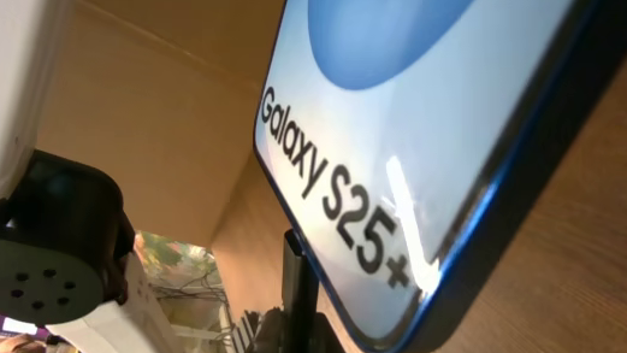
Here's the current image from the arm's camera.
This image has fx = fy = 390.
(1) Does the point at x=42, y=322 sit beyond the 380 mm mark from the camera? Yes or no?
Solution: no
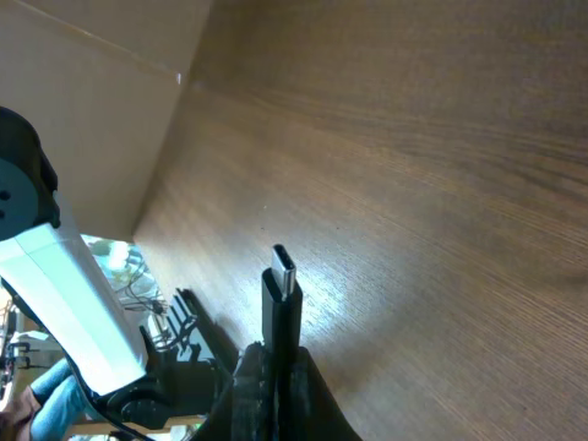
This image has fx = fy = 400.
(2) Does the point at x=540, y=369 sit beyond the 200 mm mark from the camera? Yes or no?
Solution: yes
